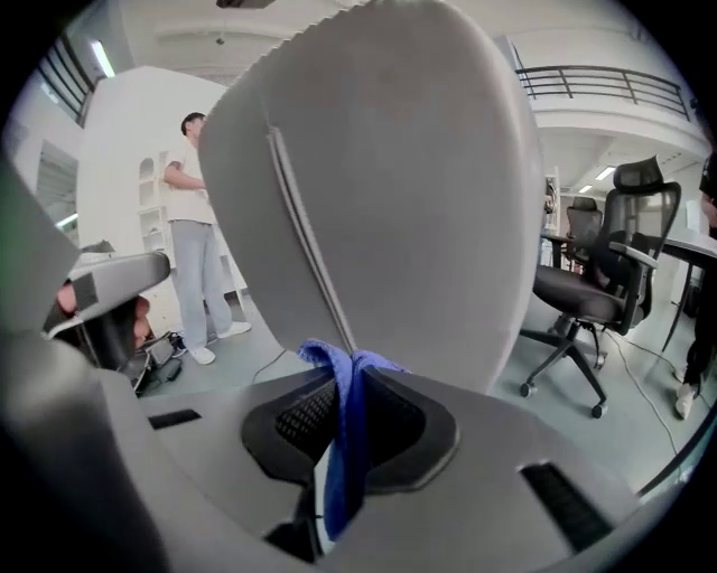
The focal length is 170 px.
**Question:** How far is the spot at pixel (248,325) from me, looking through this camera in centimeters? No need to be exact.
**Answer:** 127 centimetres

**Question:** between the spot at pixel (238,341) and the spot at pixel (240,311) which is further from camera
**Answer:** the spot at pixel (240,311)

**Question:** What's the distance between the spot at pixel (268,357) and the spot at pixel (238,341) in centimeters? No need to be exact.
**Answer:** 37 centimetres

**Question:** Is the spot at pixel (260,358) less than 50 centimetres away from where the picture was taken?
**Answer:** no

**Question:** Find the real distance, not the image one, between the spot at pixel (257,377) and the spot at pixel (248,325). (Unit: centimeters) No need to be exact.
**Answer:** 67 centimetres

